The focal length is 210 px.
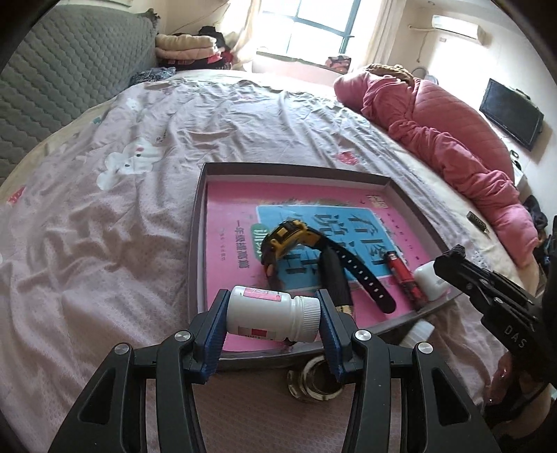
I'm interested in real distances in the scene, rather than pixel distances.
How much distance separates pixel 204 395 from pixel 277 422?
0.055 metres

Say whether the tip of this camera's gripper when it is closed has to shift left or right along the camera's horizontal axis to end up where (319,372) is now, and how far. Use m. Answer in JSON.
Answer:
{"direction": "right", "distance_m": 0.030}

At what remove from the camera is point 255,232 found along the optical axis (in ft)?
0.726

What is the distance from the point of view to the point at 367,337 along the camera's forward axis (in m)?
0.074

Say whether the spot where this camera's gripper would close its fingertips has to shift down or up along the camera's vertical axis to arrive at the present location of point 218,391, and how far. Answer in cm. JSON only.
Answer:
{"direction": "down", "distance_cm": 6.9}

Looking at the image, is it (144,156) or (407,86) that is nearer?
(144,156)

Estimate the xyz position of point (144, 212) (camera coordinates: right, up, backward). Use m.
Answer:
(-0.142, 0.029, -0.202)

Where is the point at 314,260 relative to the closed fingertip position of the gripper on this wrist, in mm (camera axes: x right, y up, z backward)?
(39, 13, -78)

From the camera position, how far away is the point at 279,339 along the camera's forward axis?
0.100m

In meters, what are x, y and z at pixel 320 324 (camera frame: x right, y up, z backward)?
(0.022, -0.042, -0.100)

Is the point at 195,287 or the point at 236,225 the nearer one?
the point at 195,287

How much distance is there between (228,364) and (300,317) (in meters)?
0.059

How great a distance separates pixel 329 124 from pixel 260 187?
40.6 cm

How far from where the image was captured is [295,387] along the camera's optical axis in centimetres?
12.9

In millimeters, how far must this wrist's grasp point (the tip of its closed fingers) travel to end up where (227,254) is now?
80

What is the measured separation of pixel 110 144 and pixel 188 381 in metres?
0.418

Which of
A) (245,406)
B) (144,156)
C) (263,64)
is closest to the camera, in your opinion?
(245,406)

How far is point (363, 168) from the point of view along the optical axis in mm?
387

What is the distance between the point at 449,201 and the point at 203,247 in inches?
24.74

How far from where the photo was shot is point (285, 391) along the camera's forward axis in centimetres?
12.9

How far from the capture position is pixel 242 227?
0.222 meters

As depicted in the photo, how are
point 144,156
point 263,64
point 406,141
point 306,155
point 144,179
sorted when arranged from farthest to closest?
1. point 263,64
2. point 406,141
3. point 306,155
4. point 144,156
5. point 144,179

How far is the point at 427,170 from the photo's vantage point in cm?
57.8

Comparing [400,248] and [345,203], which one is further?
[345,203]

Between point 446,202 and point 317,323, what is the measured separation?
1.856ft

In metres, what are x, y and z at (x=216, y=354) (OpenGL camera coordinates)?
(-0.025, -0.049, -0.079)

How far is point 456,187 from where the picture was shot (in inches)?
21.48
